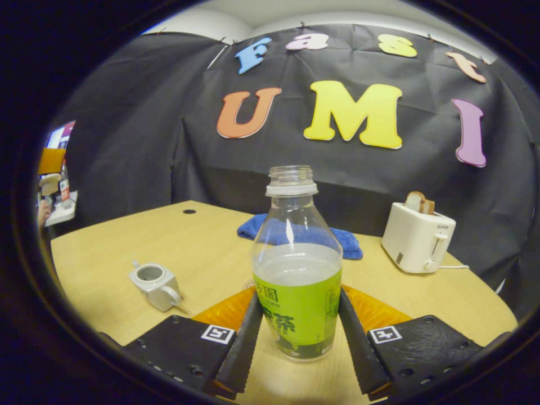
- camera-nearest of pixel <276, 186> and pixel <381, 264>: pixel <276, 186>
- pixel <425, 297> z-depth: 204 mm
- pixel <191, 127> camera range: 984 mm
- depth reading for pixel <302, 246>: 99 mm
